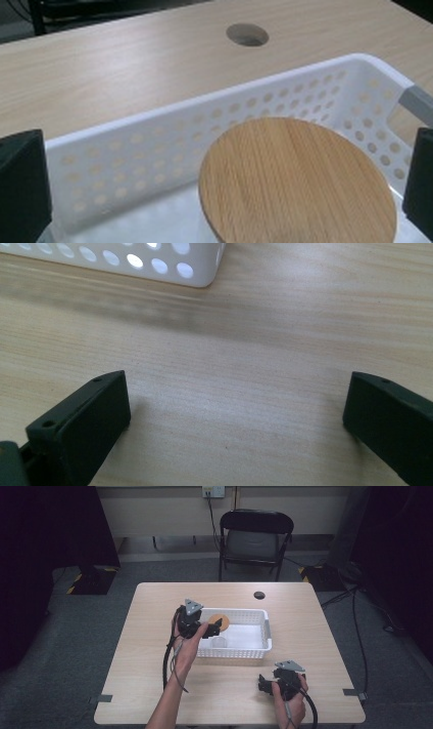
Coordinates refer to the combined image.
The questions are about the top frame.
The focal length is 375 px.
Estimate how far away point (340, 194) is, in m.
0.13
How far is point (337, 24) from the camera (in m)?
0.47
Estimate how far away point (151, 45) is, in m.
0.41
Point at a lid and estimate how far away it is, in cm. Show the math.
Location: (297, 198)
Opposite edges: (200, 202), (394, 202)
Size in the image = 394 − 200 = 194 px
Physical size ≈ 6.7 cm
Depth = focal length × physical size / size in the image = 375 × 6.7 / 194 = 13.0 cm
